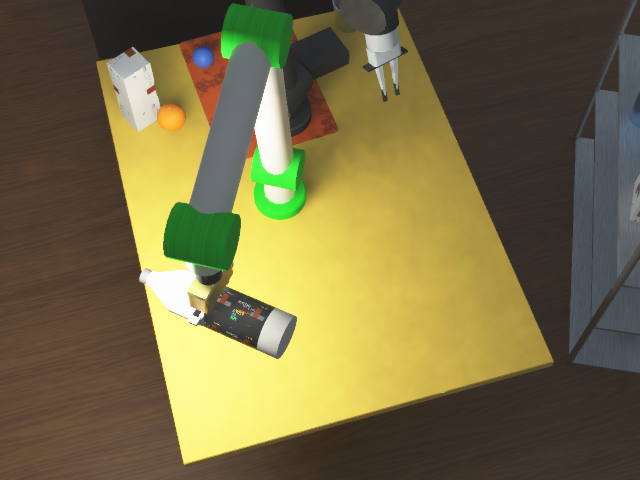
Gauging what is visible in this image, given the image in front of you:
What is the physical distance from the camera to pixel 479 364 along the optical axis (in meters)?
2.063

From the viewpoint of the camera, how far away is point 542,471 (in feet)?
8.416

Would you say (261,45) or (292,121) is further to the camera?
(292,121)

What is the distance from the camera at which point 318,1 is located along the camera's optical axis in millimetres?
3046

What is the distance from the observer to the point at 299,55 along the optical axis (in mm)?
2430

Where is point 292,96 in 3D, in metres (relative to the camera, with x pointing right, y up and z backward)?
(-0.067, 0.349, -2.253)

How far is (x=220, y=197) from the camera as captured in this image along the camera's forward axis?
154.3 cm

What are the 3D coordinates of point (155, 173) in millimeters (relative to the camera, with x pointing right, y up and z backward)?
(-410, 166, -2306)

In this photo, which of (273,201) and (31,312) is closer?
(273,201)

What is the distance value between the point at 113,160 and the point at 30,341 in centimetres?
67.1

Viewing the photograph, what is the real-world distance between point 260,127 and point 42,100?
154.6 centimetres

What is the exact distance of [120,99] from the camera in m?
2.308

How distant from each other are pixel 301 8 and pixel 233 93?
5.109 ft

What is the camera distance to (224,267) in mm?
1530

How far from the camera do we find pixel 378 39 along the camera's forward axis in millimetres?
1962

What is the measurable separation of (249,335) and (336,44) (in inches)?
40.47

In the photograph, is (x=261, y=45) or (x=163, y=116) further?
(x=163, y=116)
